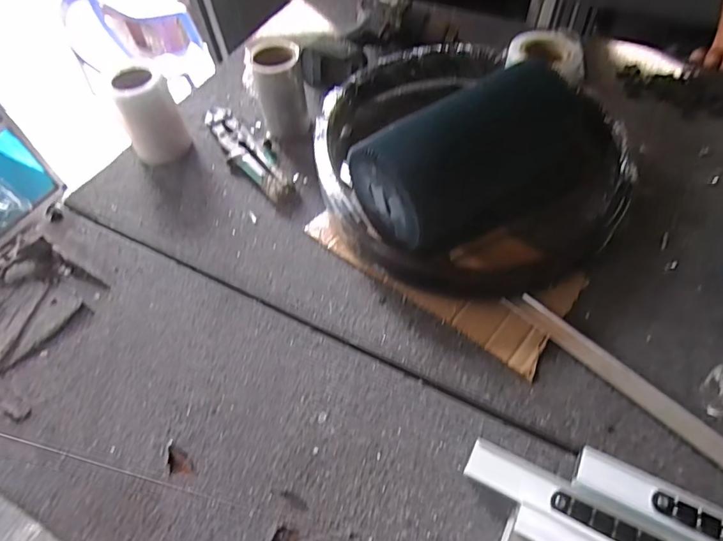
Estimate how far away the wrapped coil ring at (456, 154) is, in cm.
56.0
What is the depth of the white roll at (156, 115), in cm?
60.0
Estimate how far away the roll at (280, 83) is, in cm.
60.3
